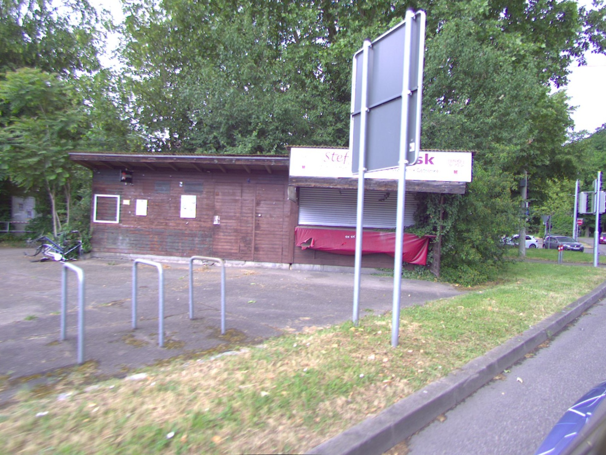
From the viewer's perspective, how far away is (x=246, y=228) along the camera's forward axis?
1011 cm

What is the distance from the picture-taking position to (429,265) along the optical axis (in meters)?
9.69

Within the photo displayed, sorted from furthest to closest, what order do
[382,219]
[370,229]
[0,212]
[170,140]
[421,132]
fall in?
[0,212]
[170,140]
[382,219]
[370,229]
[421,132]

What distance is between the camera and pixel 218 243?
10.1 meters

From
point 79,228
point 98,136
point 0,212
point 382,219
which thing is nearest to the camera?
point 382,219

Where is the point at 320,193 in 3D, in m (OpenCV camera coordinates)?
(0.44, -0.87, 10.00)

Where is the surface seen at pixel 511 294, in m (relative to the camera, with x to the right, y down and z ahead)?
(4.08, 1.27, 7.69)

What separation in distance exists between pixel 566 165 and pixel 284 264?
2496 cm

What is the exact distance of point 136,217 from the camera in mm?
10303

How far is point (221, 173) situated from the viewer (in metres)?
10.1

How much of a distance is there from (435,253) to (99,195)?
9186 millimetres

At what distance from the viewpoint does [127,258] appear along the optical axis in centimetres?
1035

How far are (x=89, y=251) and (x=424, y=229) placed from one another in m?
9.14

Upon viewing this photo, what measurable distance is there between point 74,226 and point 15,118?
309cm

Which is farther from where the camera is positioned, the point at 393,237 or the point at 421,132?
the point at 393,237

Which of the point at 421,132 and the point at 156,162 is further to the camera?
the point at 156,162

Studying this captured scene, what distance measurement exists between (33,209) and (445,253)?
61.5 ft

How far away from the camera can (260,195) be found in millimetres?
10058

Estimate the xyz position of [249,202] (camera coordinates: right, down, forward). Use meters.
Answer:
(-1.46, -0.64, 10.07)

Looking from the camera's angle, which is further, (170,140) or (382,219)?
(170,140)

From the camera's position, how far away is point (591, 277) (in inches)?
458

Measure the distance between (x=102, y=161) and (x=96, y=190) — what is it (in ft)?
3.61

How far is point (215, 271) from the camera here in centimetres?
913
